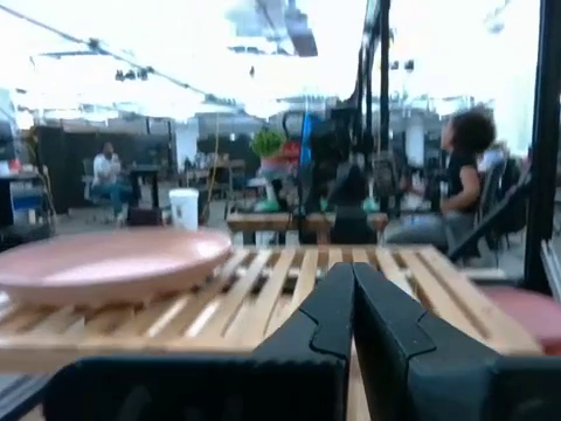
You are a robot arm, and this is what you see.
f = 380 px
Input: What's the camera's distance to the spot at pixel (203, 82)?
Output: Approx. 5092 mm.
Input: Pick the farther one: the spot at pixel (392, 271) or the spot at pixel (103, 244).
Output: The spot at pixel (103, 244).
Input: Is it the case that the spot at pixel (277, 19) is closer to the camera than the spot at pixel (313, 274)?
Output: No.
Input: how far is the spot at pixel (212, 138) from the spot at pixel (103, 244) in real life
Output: Approx. 5043 mm.
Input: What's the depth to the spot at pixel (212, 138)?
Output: Approx. 5314 mm.
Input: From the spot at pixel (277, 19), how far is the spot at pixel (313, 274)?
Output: Approx. 4721 mm.
